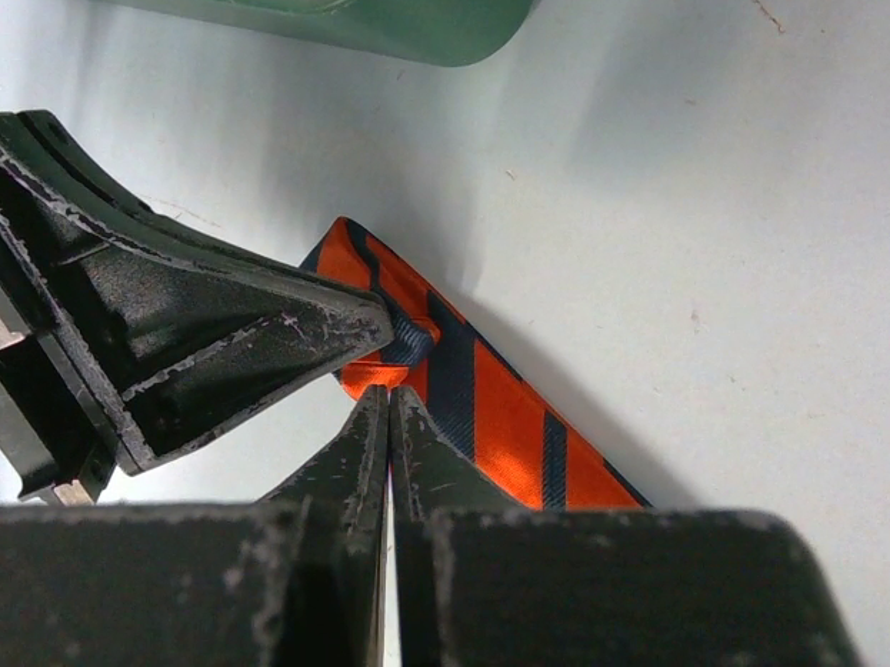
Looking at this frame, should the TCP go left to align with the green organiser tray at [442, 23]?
no

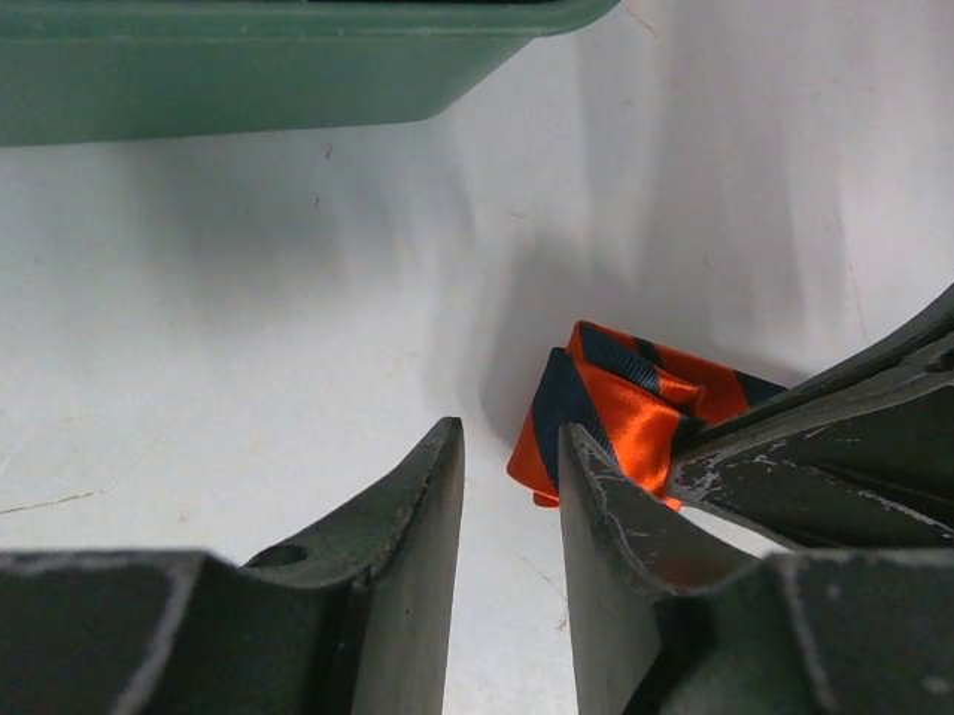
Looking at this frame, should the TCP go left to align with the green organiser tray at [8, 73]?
yes

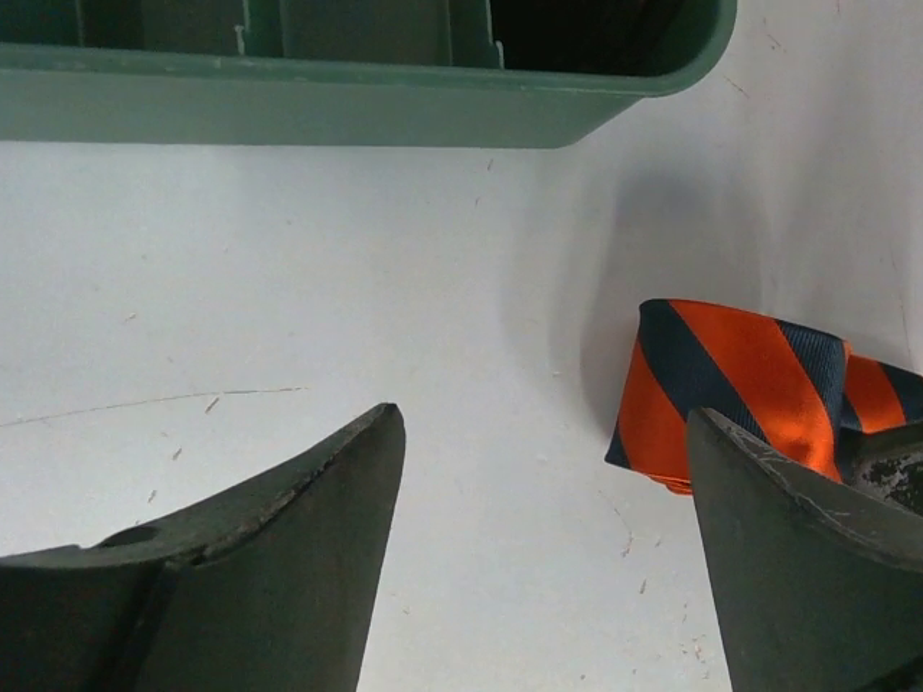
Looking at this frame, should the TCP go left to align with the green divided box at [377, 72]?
yes

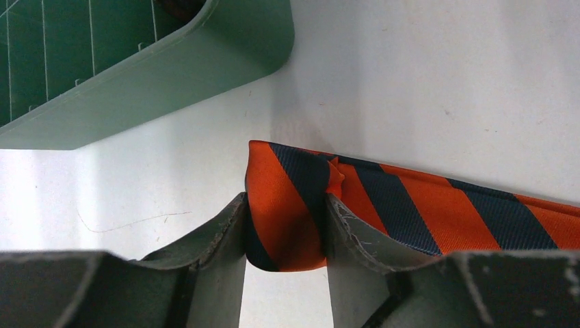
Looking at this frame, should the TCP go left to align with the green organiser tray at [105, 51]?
yes

